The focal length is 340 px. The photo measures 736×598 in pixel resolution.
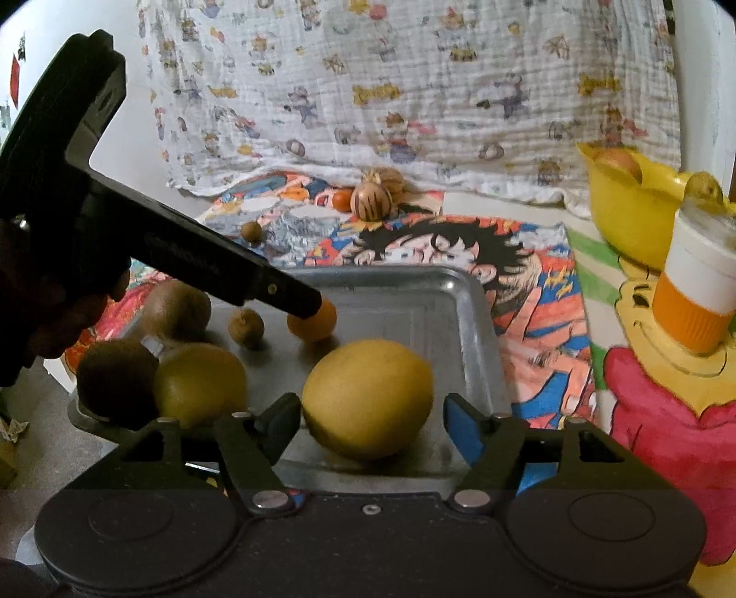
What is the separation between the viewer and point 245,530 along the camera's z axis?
47mm

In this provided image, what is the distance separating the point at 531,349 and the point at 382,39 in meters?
0.44

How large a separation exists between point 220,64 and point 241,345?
1.877ft

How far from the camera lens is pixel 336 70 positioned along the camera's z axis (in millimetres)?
407

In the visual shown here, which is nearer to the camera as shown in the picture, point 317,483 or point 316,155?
point 317,483

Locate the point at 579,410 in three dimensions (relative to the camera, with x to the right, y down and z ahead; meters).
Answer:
(0.110, 0.049, 0.154)

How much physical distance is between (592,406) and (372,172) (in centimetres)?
39.9

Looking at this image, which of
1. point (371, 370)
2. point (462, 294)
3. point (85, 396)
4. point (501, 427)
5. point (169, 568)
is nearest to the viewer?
point (169, 568)

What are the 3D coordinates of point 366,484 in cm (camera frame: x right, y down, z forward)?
(-0.3, 7.5, 14.1)

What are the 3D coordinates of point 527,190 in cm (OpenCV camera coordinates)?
(21.5, -17.5, 42.1)

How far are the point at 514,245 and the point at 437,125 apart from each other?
0.22 meters

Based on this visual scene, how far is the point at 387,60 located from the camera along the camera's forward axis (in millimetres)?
379

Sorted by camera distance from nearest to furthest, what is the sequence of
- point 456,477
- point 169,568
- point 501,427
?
point 169,568 < point 501,427 < point 456,477

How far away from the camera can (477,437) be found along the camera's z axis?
94 mm

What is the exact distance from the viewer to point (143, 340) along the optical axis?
25.5cm

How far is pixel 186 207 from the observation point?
2.486 feet

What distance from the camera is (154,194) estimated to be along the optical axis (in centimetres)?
77.9

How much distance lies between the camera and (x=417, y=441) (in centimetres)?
16.7

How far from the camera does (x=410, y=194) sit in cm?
47.5

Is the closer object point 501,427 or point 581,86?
point 501,427

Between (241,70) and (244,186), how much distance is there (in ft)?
0.73

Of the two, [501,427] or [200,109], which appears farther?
[200,109]

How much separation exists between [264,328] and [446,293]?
148mm
